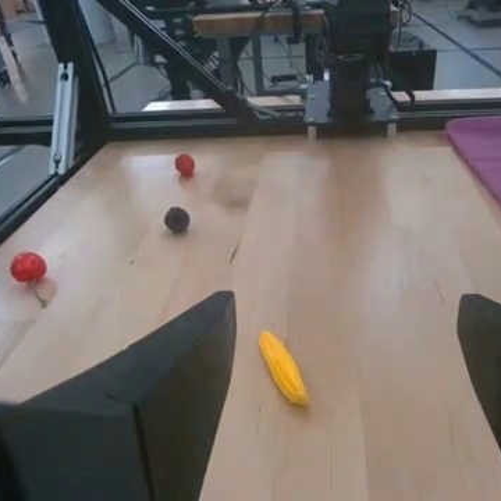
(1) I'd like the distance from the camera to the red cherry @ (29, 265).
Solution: 37.2 cm.
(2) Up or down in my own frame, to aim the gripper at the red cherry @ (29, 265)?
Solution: Down.
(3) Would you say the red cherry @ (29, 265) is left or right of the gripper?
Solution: Left.
